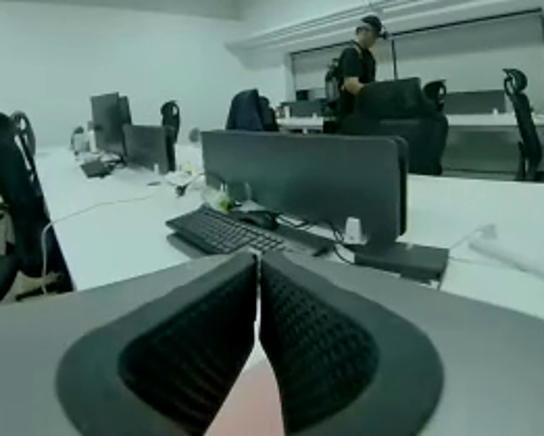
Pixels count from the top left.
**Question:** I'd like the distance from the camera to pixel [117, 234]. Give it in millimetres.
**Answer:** 909 millimetres

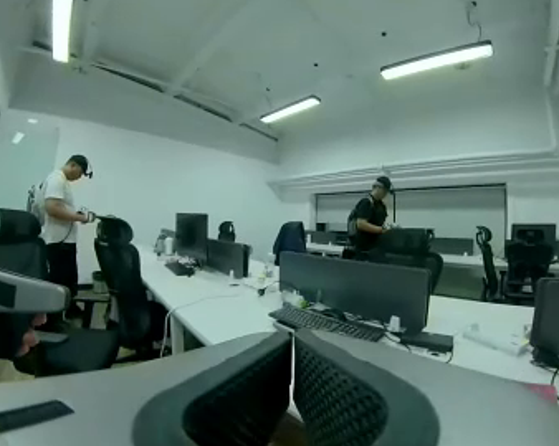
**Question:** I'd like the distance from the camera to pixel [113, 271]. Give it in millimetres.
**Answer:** 1407 millimetres

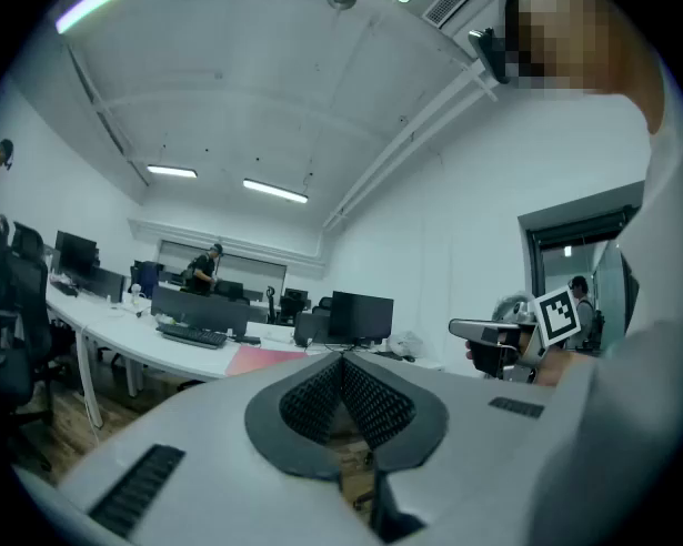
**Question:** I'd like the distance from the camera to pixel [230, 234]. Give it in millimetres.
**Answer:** 3595 millimetres

